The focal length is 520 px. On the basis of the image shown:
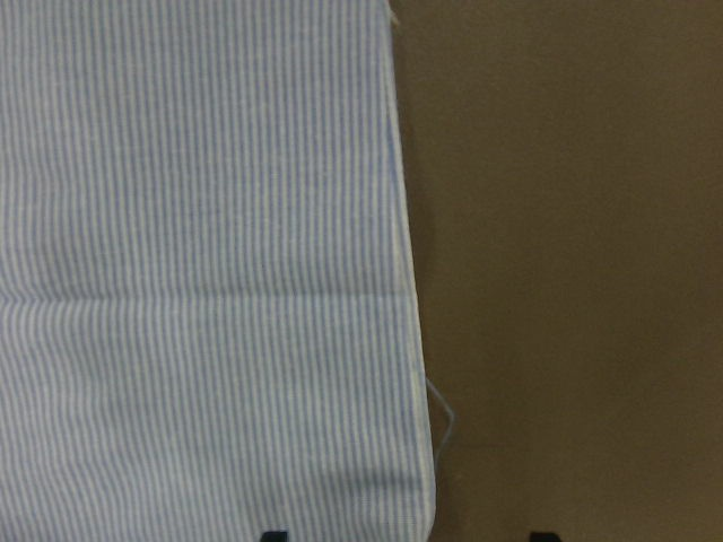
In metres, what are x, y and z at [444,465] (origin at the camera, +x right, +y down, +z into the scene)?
(0.024, 0.058, 0.155)

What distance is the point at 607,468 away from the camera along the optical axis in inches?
6.07

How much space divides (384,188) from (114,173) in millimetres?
76

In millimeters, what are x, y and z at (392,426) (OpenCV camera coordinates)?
(9, 46, 152)

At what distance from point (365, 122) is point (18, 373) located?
0.124 m

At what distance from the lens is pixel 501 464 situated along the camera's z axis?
15.5cm

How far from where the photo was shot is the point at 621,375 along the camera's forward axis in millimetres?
151

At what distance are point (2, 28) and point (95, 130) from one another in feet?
0.124

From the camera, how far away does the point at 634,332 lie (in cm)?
15.0

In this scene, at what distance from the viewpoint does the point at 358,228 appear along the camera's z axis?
146mm

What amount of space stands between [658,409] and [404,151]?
105mm

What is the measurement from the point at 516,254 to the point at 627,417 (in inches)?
2.30

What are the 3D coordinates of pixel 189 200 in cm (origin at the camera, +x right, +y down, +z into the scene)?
(-4.9, -1.9, 14.7)

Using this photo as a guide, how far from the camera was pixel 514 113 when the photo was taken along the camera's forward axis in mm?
144

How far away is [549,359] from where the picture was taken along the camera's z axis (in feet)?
0.496

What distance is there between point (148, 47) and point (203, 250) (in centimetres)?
5.7

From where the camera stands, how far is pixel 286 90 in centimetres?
14.3

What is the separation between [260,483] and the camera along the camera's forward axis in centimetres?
15.5
